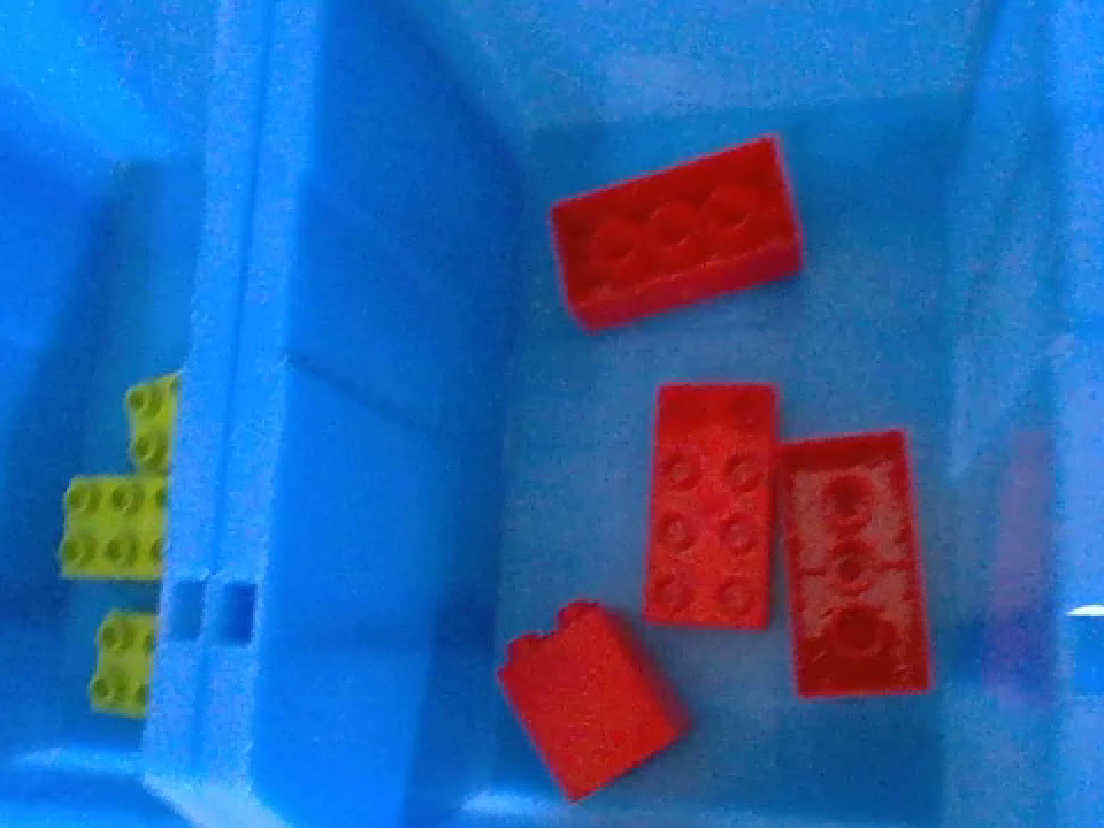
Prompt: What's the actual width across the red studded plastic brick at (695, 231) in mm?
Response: Approximately 36 millimeters.

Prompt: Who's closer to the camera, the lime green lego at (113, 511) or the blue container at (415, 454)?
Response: The blue container is closest.

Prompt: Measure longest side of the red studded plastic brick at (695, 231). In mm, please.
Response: It's about 66 millimeters long.

